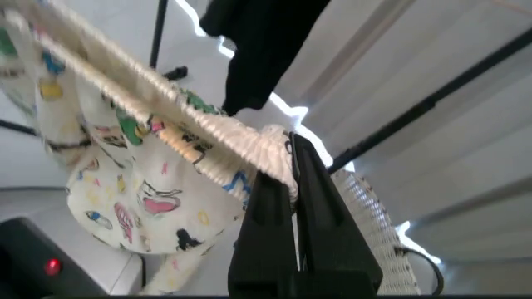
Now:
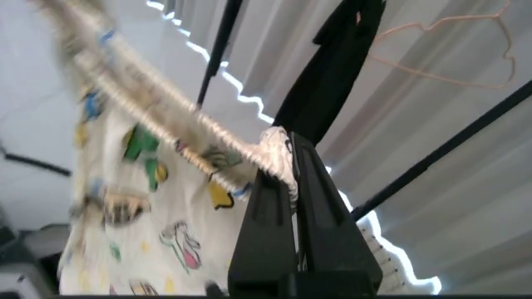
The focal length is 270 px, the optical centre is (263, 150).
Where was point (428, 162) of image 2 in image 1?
[436, 96]
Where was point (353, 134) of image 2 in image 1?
[340, 65]
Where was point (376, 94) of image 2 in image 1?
[369, 16]
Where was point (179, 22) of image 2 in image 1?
out of view
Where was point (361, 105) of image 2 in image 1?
[350, 30]
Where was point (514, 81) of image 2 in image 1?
out of view
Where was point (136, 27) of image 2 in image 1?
out of view
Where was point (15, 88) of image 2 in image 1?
out of view
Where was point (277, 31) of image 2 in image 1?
out of view
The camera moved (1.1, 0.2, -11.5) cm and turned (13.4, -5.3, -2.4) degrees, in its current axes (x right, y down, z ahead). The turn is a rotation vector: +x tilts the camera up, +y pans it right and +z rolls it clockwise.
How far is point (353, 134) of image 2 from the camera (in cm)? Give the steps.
Match in image 1: (340, 65)
Lens distortion: small
Corrected for the turn = (340, 65) rotated by (-13.4, 5.3, 2.4) degrees = (366, 133)
Shift in x = 366 - 353 = 13 px
Pixels from centre = 366 - 263 = 103 px
Depth = (focal length * move right - pixels from centre * move ahead) / shift = (270 * 1.1 - 103 * (-11.5)) / 13 = (297 - (-1184.5)) / 13 = 1481.5 / 13 = 114.0 cm
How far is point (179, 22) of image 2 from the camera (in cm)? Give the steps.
Match in image 1: out of view, so can't triangulate
Estimated depth: about 149.0 cm
